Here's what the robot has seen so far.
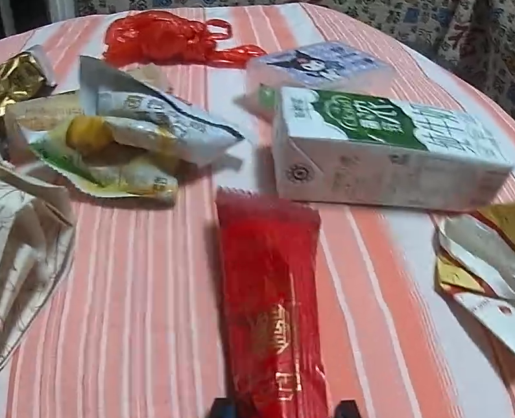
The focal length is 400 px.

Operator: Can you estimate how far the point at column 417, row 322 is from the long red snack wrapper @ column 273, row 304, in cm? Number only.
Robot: 7.5
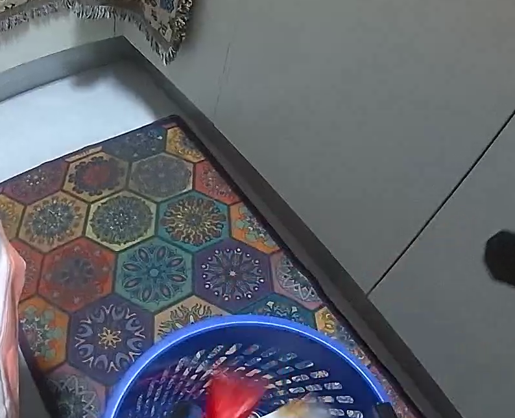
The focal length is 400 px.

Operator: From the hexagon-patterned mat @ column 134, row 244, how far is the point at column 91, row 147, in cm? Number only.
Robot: 28.5
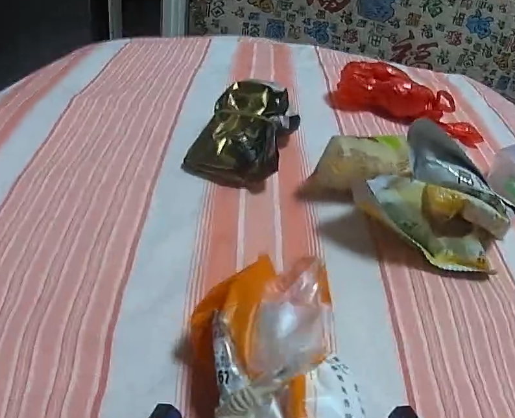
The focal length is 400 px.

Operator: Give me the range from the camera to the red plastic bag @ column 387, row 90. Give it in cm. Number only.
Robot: 28.8
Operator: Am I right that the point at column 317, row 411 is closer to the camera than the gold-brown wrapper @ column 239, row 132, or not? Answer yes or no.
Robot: yes
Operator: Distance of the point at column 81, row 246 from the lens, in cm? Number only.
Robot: 17.2
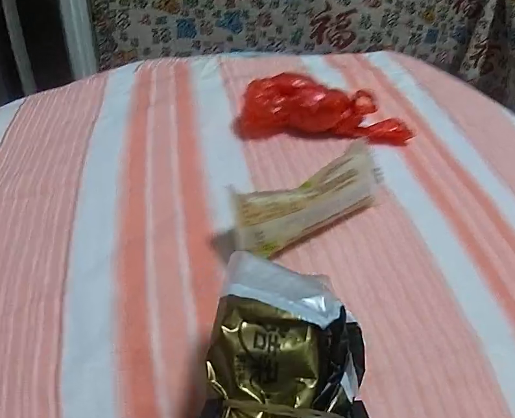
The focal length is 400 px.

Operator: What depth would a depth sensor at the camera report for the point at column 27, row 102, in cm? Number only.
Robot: 34.2
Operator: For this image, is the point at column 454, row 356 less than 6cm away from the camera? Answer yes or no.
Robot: no
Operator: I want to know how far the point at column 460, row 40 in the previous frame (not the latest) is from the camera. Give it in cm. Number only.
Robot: 85.4
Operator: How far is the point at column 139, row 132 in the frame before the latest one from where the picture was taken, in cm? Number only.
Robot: 25.1
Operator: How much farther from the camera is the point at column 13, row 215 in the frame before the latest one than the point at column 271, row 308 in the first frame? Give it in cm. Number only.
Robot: 7.7
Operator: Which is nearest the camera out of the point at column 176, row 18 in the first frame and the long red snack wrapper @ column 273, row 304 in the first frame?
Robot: long red snack wrapper @ column 273, row 304 in the first frame
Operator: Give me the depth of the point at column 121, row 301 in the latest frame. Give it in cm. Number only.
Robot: 18.0
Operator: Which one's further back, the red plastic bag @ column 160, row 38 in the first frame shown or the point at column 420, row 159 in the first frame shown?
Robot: red plastic bag @ column 160, row 38 in the first frame shown
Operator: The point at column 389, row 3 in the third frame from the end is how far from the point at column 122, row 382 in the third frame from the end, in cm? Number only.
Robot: 43.2
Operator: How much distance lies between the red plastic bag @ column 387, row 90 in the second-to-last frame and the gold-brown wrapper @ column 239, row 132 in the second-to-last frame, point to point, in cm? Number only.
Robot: 14.1
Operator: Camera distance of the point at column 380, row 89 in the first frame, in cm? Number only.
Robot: 25.6
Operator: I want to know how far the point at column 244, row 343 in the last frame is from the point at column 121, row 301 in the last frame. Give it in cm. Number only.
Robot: 9.1
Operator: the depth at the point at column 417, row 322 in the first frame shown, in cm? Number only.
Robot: 14.8
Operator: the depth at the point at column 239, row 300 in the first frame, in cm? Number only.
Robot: 11.4
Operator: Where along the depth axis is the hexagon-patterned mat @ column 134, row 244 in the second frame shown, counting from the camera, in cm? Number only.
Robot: 65.4
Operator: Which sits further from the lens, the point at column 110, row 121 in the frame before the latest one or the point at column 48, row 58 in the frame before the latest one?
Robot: point at column 48, row 58 in the frame before the latest one
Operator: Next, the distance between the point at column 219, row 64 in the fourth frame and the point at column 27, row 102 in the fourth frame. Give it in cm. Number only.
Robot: 19.5
